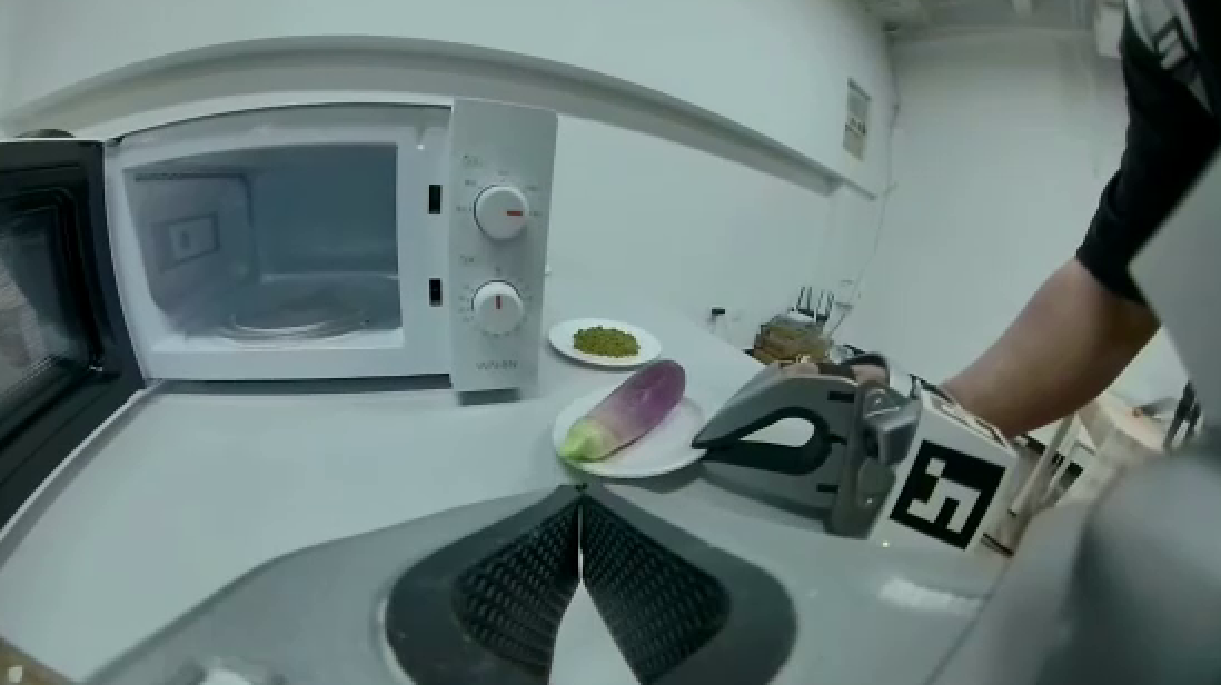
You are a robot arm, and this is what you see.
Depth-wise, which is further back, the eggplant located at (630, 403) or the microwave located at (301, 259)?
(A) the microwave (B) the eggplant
A
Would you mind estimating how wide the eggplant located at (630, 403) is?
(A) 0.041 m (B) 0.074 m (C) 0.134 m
A
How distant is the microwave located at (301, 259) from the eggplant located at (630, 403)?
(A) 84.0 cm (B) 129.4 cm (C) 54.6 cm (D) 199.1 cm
C
